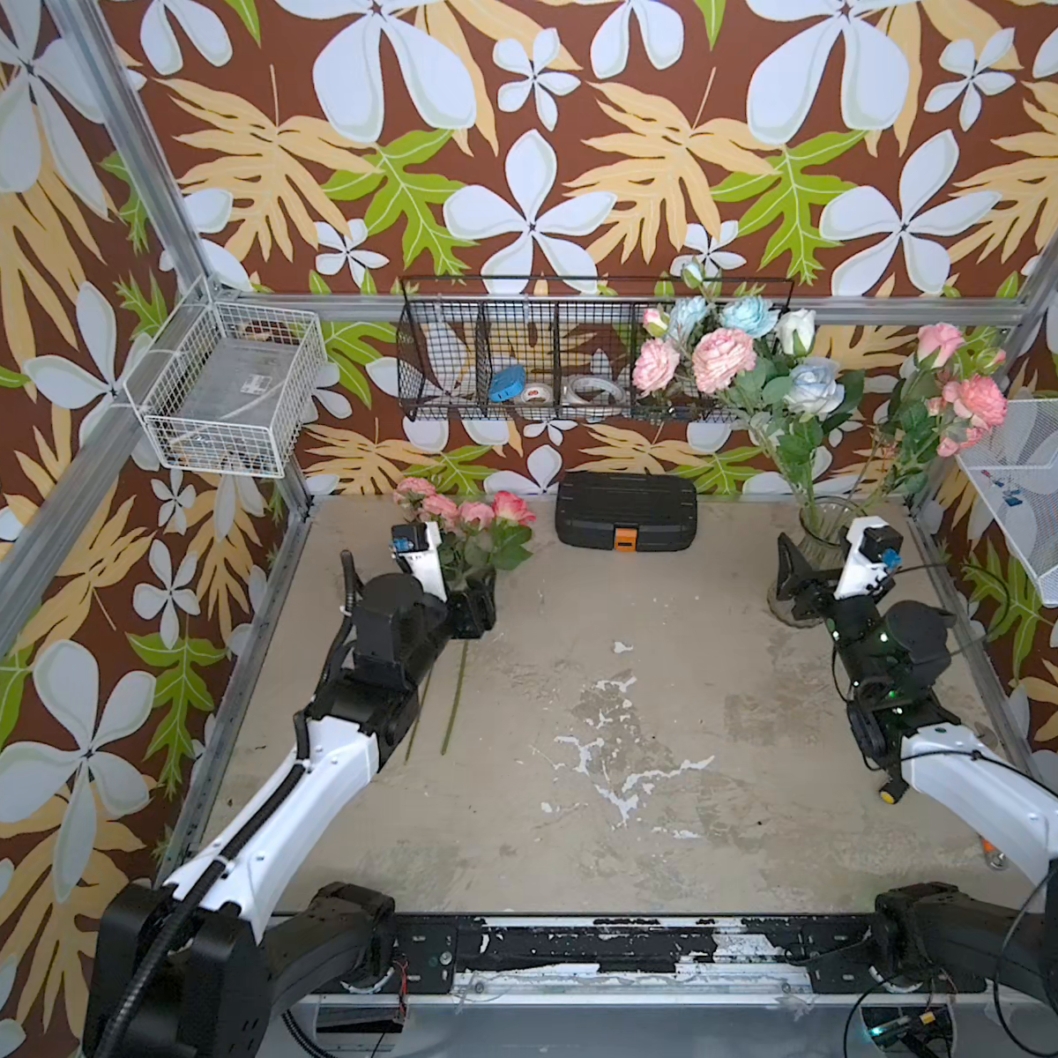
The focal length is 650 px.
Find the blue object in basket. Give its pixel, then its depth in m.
(506, 384), 0.971 m
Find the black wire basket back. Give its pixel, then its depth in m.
(483, 349), 0.986 m
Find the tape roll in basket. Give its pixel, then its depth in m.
(596, 388), 1.002 m
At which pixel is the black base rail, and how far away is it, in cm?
(415, 956), 75.2 cm
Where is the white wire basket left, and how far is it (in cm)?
(230, 388), 87.1 cm
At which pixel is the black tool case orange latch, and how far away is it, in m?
(599, 511), 1.146 m
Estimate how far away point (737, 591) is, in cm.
110.3
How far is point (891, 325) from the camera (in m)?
0.990
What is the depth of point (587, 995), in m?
0.745
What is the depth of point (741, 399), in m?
0.792
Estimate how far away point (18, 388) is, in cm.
63.1
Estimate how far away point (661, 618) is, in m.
1.069
